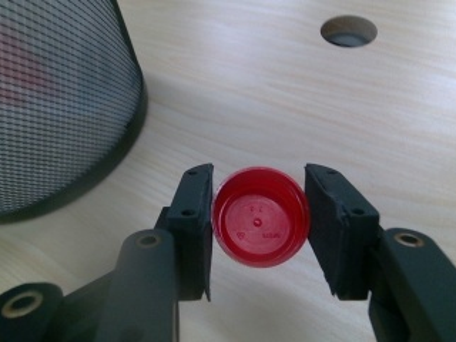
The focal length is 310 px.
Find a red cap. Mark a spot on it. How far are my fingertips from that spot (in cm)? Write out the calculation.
Where the fingertips would meet: pixel (256, 188), depth: about 11.2 cm
Red cap: pixel (260, 215), depth: about 9.6 cm
Ahead = object depth - fingertip depth = 9.6 - 11.2 = -1.6 cm
Right of the fingertips: about 0.0 cm
Down from the fingertips: about 0.8 cm
Straight-line distance = sqrt(ahead^2 + right^2 + down^2) = sqrt((-1.6)^2 + 0.0^2 + 0.8^2) = 1.8 cm
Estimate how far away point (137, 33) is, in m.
0.325
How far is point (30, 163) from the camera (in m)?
0.180
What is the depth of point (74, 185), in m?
0.210
